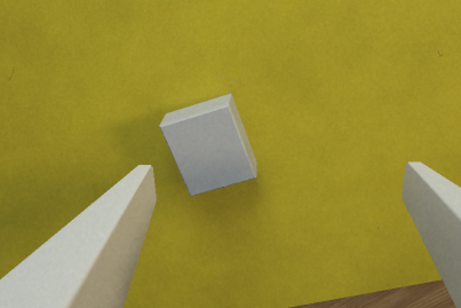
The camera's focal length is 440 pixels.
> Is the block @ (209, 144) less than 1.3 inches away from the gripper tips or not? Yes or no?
No.
